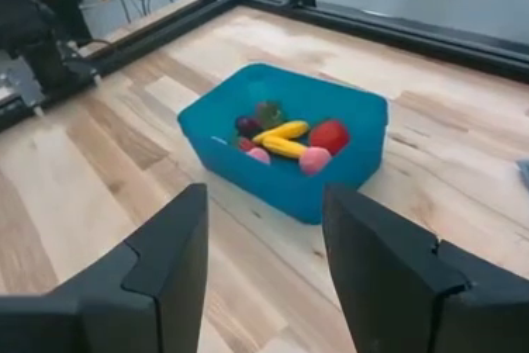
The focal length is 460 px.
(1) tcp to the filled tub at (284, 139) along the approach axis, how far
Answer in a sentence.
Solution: The remaining forward travel before the fingers are even with the filled tub at (284, 139) is 35.2 cm.
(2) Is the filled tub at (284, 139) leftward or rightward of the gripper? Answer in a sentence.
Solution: With respect to the fingers, the filled tub at (284, 139) is located on the right.
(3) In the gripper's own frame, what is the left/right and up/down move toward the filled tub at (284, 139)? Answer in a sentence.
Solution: To center the filled tub at (284, 139) on the tool axis, the gripper moves 5.5 cm right and 13.3 cm down.
